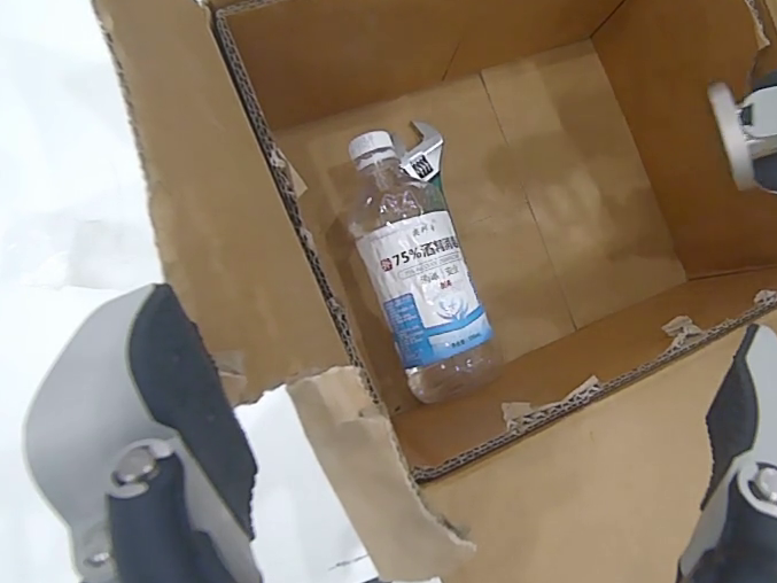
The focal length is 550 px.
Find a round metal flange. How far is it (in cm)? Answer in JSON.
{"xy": [732, 138], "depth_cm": 25.5}
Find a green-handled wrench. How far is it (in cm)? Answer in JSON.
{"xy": [422, 149], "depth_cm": 41.2}
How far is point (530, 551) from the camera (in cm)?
24.0
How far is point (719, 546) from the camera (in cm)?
7.8
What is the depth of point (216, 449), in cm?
9.5
